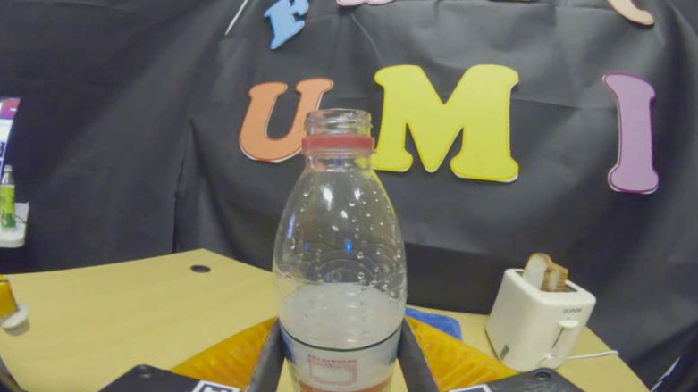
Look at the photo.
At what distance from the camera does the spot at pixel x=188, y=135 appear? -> Approximately 1105 millimetres.
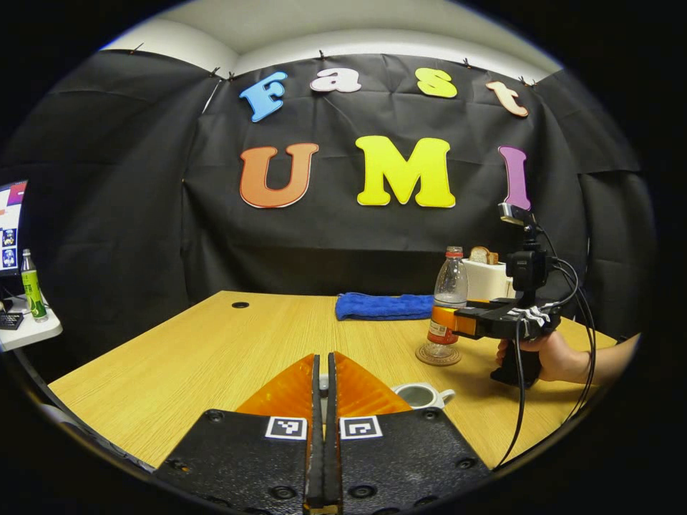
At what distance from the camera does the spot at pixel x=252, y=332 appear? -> Approximately 423 millimetres.
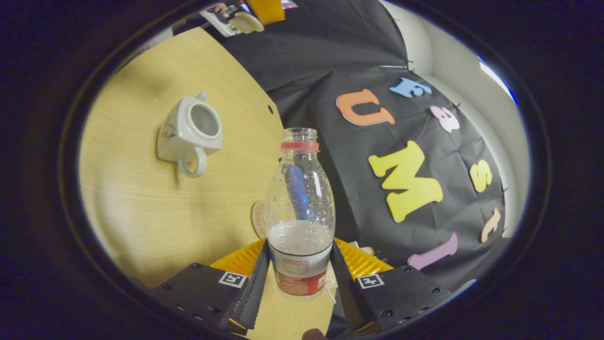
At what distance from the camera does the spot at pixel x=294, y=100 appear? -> Approximately 944 millimetres.
